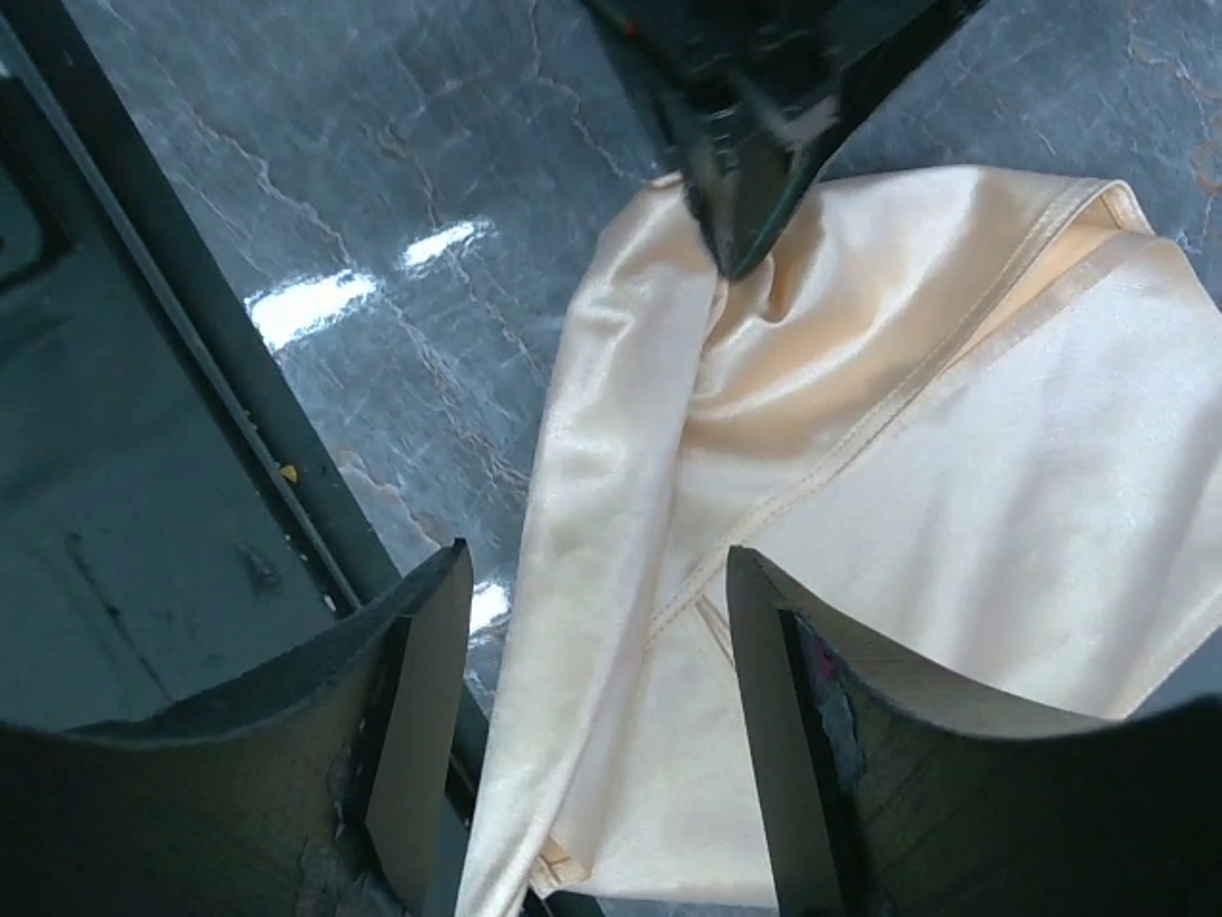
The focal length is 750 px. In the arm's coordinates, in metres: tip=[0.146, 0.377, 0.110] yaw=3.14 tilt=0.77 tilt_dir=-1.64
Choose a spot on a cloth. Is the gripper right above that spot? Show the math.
Cloth: pixel (948, 409)
Where the gripper would land: (583, 502)
Error right in the picture ≈ 0.122 m
Error up in the picture ≈ 0.026 m
Picture right, in the arm's axes = (cos(yaw), sin(yaw)) = (cos(3.14), sin(3.14)) = (-1.000, 0.002)
Picture up, in the arm's axes = (-sin(yaw), cos(yaw)) = (-0.002, -1.000)
Move = error right · picture right + error up · picture up = 0.122 · (-1.000, 0.002) + 0.026 · (-0.002, -1.000) = (-0.122, -0.026) m
New position = tip + move = (0.146, 0.377) + (-0.122, -0.026) = (0.024, 0.351) m
Length of the move = √((-0.122)² + (-0.026)²) = 0.125 m
Lined up (within 0.02 m)? 0.125 ≥ 0.02, so no
